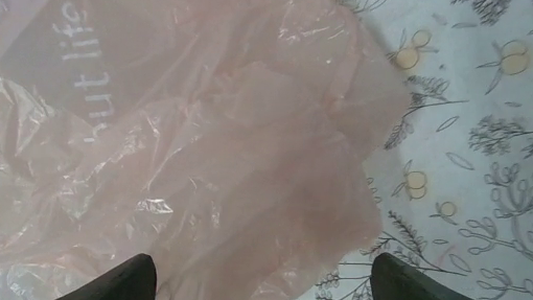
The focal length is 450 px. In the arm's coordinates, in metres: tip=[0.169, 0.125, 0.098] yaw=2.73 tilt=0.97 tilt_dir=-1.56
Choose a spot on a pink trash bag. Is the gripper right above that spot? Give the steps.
Pink trash bag: pixel (93, 109)
Spot straight below the gripper: (361, 241)
Offset right in the image ≈ -0.143 m
Offset up in the image ≈ 0.074 m
Image right, in the arm's axes = (cos(yaw), sin(yaw)) = (cos(2.73), sin(2.73)) = (-0.916, 0.400)
Image up, in the arm's axes = (-sin(yaw), cos(yaw)) = (-0.400, -0.916)
Move = offset right × image right + offset up × image up = -0.143 × (-0.916, 0.400) + 0.074 × (-0.400, -0.916) = (0.101, -0.125) m
Goal = tip + move = (0.169, 0.125) + (0.101, -0.125) = (0.270, 0.000) m
Distance to move = √(0.101² + (-0.125)²) = 0.161 m
Lined up (within 0.02 m)? 0.161 ≥ 0.02, so no
